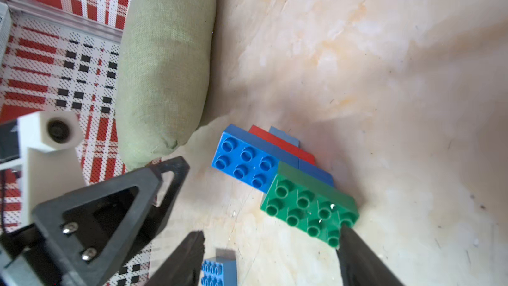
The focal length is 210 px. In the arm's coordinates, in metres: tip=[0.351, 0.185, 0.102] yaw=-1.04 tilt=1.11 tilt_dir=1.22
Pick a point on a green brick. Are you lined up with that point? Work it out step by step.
Green brick: at (311, 208)
Going straight down, the gripper lands at: (375, 229)
Offset right in the image ≈ -0.025 m
Offset up in the image ≈ 0.013 m
Image right, in the arm's axes = (cos(yaw), sin(yaw)) = (cos(-1.04), sin(-1.04)) = (0.506, -0.862)
Image up, in the arm's axes = (-sin(yaw), cos(yaw)) = (0.862, 0.506)
Move = offset right × image right + offset up × image up = -0.025 × (0.506, -0.862) + 0.013 × (0.862, 0.506) = (-0.001, 0.028) m
New position = tip + move = (0.351, 0.185) + (-0.001, 0.028) = (0.350, 0.213) m
Length of the move = √((-0.001)² + 0.028²) = 0.028 m
Lined up (within 0.02 m)? 0.028 ≥ 0.02, so no
